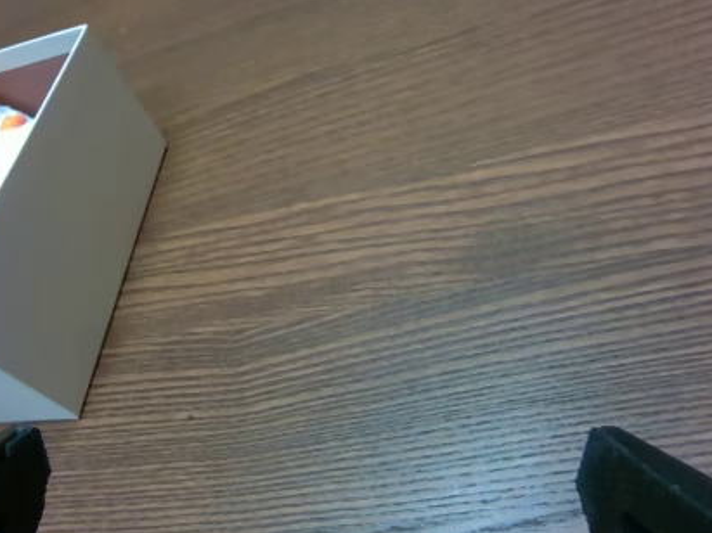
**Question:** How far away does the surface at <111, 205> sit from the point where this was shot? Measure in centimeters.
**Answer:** 29.6

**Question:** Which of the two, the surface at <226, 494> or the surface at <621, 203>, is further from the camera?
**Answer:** surface at <621, 203>

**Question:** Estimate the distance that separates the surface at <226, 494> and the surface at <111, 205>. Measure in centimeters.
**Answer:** 16.7

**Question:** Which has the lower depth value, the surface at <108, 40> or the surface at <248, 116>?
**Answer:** surface at <248, 116>

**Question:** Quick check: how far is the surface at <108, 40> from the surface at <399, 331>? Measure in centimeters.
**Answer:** 41.5

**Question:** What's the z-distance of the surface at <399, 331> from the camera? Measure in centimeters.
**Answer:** 24.5

